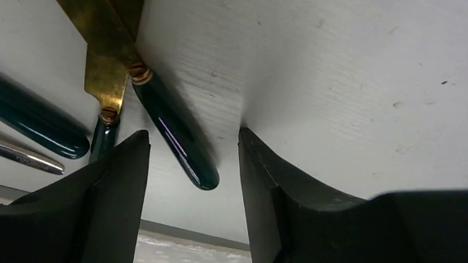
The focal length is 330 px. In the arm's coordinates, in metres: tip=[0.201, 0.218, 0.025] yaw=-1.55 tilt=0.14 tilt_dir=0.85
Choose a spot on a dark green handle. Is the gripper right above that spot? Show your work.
Dark green handle: at (26, 113)
Going straight down, the gripper lands at: (193, 135)
Offset right in the image: about -0.072 m
Offset up in the image: about 0.013 m
Image right, in the arm's axes = (cos(yaw), sin(yaw)) = (cos(-1.55), sin(-1.55)) = (0.021, -1.000)
Image up, in the arm's axes = (-sin(yaw), cos(yaw)) = (1.000, 0.021)
Move = offset right * image right + offset up * image up = -0.072 * (0.021, -1.000) + 0.013 * (1.000, 0.021) = (0.011, 0.072) m
New position = tip + move = (0.201, 0.218) + (0.011, 0.072) = (0.212, 0.290) m
Length of the move = sqrt(0.011^2 + 0.072^2) = 0.073 m
Lined up (within 0.02 m)? 0.073 >= 0.02, so no
